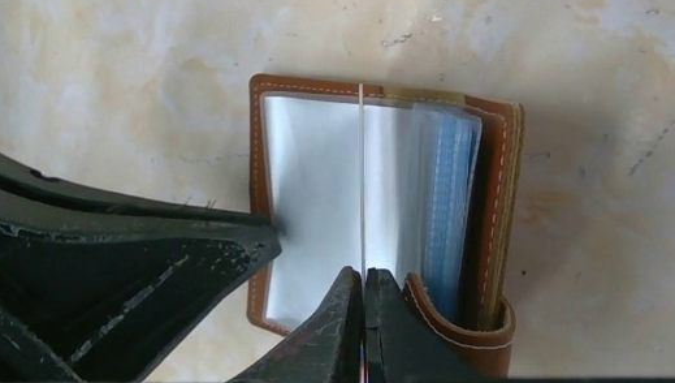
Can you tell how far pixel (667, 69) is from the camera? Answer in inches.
5.6 inches
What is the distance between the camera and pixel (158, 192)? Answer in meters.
0.271 meters
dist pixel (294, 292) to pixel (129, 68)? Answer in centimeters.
13.6 centimeters
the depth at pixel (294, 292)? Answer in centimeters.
22.2 centimeters
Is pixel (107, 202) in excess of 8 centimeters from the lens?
yes
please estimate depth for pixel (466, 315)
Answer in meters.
0.159 meters
